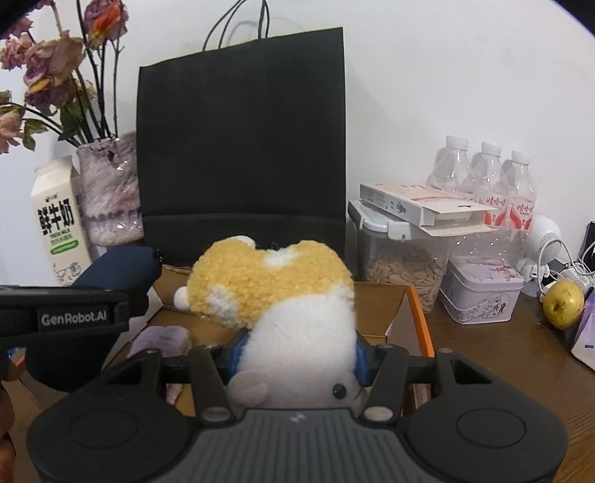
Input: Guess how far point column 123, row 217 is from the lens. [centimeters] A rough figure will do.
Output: 31 centimeters
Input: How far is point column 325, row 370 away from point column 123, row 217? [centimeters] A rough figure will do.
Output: 33 centimeters
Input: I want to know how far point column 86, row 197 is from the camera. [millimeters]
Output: 286 millimeters
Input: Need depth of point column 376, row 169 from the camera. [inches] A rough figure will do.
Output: 14 inches
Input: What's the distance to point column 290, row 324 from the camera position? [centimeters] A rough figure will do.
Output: 11 centimeters
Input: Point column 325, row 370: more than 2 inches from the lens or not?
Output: yes
